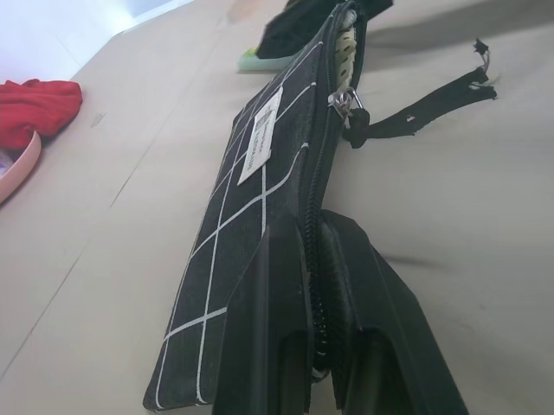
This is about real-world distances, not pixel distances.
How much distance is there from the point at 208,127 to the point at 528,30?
245mm

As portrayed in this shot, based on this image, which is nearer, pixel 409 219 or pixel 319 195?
pixel 319 195

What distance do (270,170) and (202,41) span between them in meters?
0.427

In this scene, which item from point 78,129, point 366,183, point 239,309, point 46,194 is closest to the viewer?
point 239,309

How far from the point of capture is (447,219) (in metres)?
0.158

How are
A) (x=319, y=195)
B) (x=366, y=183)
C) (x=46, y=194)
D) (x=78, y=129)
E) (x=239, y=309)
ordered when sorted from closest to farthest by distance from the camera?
(x=239, y=309) < (x=319, y=195) < (x=366, y=183) < (x=46, y=194) < (x=78, y=129)

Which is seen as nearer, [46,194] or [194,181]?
[194,181]

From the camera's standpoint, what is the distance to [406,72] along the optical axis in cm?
23.9

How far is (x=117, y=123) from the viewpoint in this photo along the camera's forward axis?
43.1 centimetres

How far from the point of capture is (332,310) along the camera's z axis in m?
0.067

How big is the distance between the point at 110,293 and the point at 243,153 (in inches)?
5.27

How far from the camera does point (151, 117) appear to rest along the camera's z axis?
1.290ft

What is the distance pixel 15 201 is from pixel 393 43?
43.5 centimetres

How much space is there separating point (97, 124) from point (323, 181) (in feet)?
1.474

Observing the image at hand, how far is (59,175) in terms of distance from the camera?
0.399 metres

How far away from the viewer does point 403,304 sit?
0.063 metres

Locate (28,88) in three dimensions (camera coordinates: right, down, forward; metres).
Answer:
(-0.354, -0.162, 0.487)

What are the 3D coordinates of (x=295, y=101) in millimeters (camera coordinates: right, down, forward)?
(7, -42, 143)

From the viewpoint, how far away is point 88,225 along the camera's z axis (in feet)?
0.970

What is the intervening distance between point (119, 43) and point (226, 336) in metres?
0.842

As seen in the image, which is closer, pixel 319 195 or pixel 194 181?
pixel 319 195

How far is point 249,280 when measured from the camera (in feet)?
0.224

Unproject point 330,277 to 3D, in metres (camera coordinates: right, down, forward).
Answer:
(0.010, 0.015, 0.070)
